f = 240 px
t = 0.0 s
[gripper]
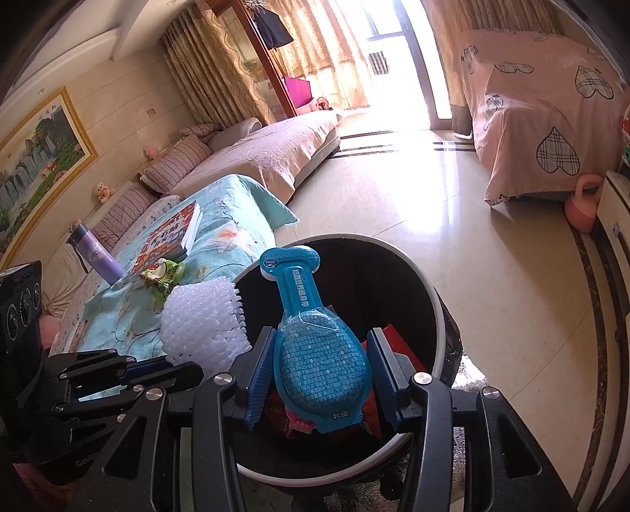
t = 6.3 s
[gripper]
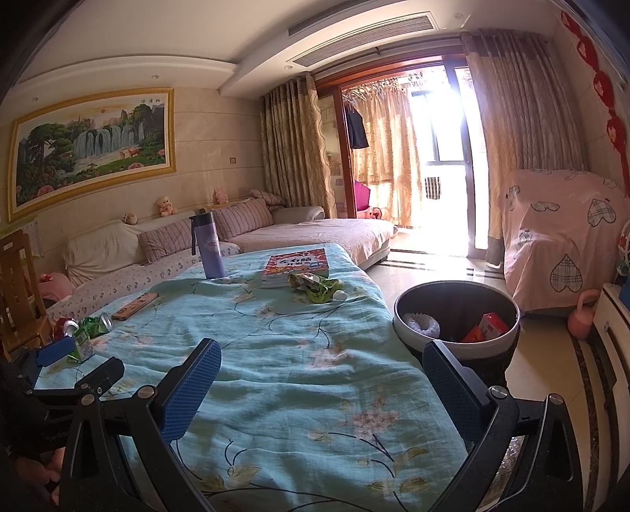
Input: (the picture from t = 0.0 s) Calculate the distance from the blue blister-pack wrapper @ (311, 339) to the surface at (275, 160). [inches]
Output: 51.2 in.
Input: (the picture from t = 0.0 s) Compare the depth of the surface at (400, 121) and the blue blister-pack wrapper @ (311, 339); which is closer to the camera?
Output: The blue blister-pack wrapper @ (311, 339).
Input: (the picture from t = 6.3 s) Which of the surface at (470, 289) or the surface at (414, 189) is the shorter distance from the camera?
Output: The surface at (470, 289).
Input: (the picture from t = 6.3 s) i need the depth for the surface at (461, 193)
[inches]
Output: 114.6 in.
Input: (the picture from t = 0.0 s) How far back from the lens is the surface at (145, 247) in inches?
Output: 17.3 in.
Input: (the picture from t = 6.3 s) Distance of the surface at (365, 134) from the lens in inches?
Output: 130.5 in.
